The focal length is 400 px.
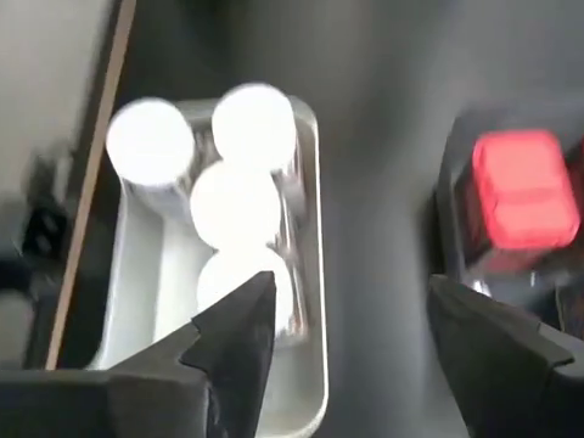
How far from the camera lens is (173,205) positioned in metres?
0.258

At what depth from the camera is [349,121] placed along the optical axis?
34.9cm

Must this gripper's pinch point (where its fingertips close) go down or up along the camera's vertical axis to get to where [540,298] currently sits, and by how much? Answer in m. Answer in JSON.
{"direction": "down", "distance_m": 0.038}

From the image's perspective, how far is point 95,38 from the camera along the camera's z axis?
0.429m

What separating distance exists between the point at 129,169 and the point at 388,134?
0.213 meters

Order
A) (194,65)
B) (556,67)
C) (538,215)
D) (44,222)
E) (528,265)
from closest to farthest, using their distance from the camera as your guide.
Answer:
1. (538,215)
2. (528,265)
3. (44,222)
4. (556,67)
5. (194,65)

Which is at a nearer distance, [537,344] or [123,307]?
[537,344]

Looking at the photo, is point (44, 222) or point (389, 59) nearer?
point (44, 222)

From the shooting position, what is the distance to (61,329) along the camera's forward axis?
0.313 metres

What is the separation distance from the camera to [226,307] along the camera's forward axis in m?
0.083

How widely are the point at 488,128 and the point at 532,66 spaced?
14.6cm

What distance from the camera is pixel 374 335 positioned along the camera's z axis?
0.283 m

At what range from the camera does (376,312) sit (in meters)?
0.288

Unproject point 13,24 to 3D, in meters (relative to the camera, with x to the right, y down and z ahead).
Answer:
(-0.306, -0.214, 0.456)

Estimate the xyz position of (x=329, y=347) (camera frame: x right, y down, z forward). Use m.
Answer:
(0.027, 0.093, 0.285)

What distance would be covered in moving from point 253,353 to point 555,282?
10.85 inches

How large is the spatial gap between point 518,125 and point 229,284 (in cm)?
20.9

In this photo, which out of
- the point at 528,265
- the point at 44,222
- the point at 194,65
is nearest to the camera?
the point at 528,265

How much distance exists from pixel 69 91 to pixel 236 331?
0.422 metres

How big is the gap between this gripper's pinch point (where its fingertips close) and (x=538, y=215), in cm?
15.5

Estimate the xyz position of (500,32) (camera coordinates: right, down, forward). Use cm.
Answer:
(19.5, -17.5, 35.8)

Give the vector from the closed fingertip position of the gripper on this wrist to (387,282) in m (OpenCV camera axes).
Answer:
(0.055, 0.029, 0.186)

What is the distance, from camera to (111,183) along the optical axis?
0.361 metres

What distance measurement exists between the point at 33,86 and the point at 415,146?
38.4 cm

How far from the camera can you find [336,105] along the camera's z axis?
14.04 inches

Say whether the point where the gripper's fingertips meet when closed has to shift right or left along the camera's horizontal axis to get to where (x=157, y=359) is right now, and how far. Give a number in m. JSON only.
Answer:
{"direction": "left", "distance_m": 0.038}

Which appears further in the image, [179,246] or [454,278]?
[179,246]
